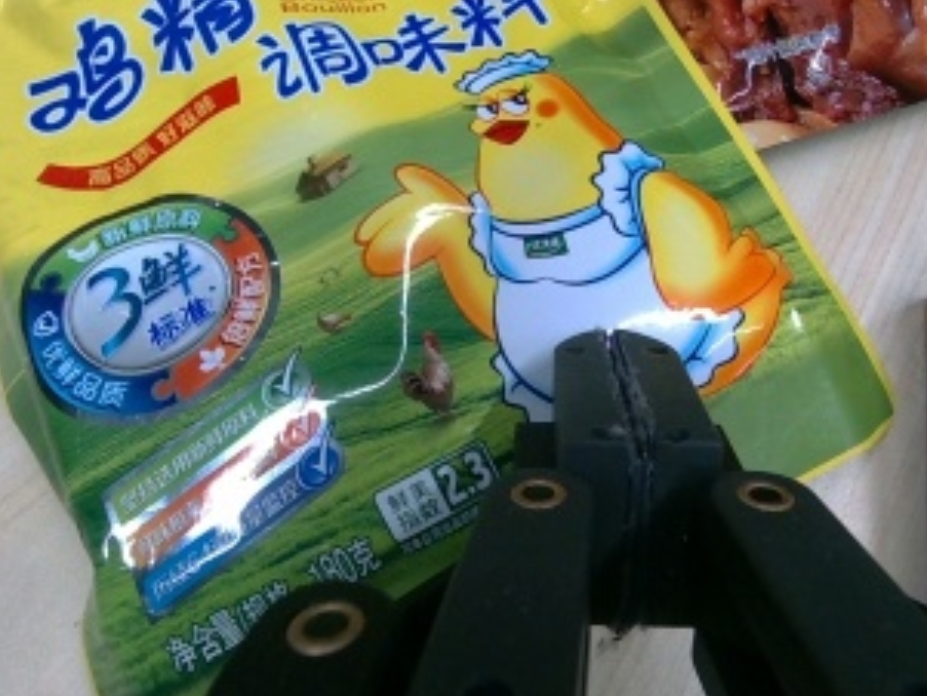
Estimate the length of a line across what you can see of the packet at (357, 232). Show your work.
Actual span ≈ 14.1 cm
Edges: (2, 368), (715, 96)
Span in the image = √((715 - 2)² + (368 - 96)²) = 763 px
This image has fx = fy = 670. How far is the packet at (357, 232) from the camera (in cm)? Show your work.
Distance from the camera = focal length · actual span / span in the image = 670 · 14.1 / 763 = 12.4 cm
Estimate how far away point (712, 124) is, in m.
0.133
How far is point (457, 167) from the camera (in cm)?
11.9
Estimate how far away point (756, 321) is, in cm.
11.6
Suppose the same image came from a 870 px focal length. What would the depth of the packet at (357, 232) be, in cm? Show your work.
Distance from the camera = focal length · actual span / span in the image = 870 · 14.1 / 763 = 16.1 cm
